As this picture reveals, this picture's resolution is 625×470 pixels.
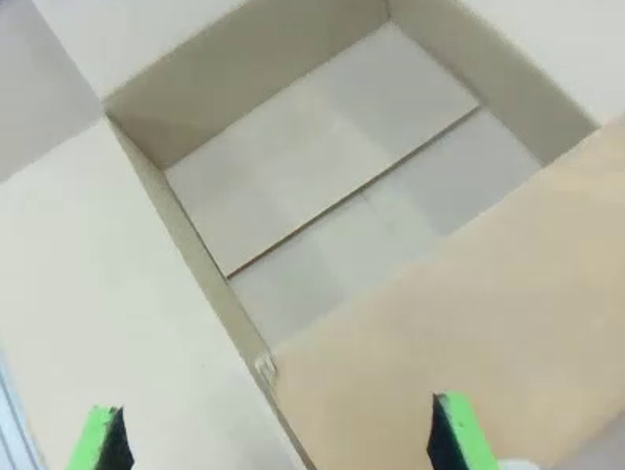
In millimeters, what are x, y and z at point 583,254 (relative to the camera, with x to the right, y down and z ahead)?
(124, 8, 244)

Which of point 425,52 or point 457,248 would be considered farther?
point 425,52

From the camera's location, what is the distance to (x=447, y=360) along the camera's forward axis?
9.72 inches

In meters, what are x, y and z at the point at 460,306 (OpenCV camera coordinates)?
(0.066, 0.031, 0.249)

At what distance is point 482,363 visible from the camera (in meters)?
0.243

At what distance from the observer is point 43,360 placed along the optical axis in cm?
33.6

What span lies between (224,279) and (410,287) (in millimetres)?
218

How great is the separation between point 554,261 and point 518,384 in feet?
0.186

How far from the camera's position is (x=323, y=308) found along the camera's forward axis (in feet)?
1.341

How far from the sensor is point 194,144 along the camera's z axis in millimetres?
511

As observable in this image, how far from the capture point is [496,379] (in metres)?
0.241

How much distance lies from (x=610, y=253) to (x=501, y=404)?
8.5 cm

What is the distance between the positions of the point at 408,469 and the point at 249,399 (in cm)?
9.4

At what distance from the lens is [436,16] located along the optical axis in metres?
0.405

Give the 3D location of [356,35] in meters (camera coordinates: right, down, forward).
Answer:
(0.042, -0.178, 0.496)

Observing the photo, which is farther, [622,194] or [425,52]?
[425,52]

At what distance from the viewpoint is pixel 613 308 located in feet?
0.783

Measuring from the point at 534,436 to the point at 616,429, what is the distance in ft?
0.401

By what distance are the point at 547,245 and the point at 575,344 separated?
0.152 ft

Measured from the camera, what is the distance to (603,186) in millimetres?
246
